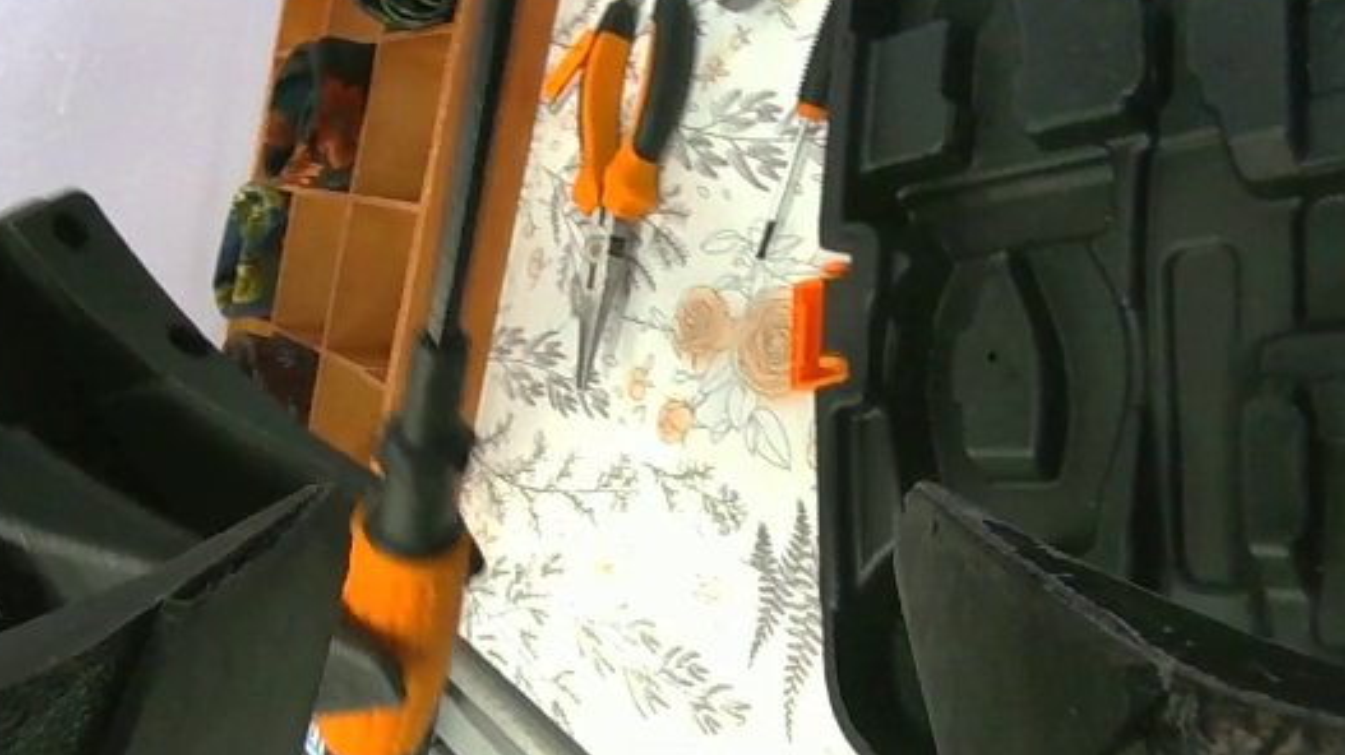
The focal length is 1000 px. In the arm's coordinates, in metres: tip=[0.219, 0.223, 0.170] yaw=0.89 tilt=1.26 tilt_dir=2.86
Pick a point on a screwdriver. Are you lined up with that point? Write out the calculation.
Screwdriver: pixel (407, 559)
Spot straight below the gripper: (1093, 531)
Gap right in the image ≈ -0.043 m
Gap up in the image ≈ -0.008 m
Image right, in the arm's axes = (cos(yaw), sin(yaw)) = (cos(0.89), sin(0.89)) = (0.629, 0.777)
Image up, in the arm's axes = (-sin(yaw), cos(yaw)) = (-0.777, 0.629)
Move = gap right · image right + gap up · image up = -0.043 · (0.629, 0.777) + (-0.008) · (-0.777, 0.629) = (-0.021, -0.038) m
Goal = tip + move = (0.219, 0.223) + (-0.021, -0.038) = (0.198, 0.185) m
Length of the move = √((-0.021)² + (-0.038)²) = 0.043 m
Lined up (within 0.02 m)? 0.043 ≥ 0.02, so no
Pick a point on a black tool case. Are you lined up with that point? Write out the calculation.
Black tool case: pixel (1129, 177)
Spot straight below the gripper: (1093, 531)
Gap right in the image ≈ 0.014 m
Gap up in the image ≈ 0.087 m
Image right, in the arm's axes = (cos(yaw), sin(yaw)) = (cos(0.89), sin(0.89)) = (0.629, 0.777)
Image up, in the arm's axes = (-sin(yaw), cos(yaw)) = (-0.777, 0.629)
Move = gap right · image right + gap up · image up = 0.014 · (0.629, 0.777) + 0.087 · (-0.777, 0.629) = (-0.059, 0.066) m
Goal = tip + move = (0.219, 0.223) + (-0.059, 0.066) = (0.160, 0.289) m
Length of the move = √((-0.059)² + 0.066²) = 0.089 m
Lined up (within 0.02 m)? 0.089 ≥ 0.02, so no
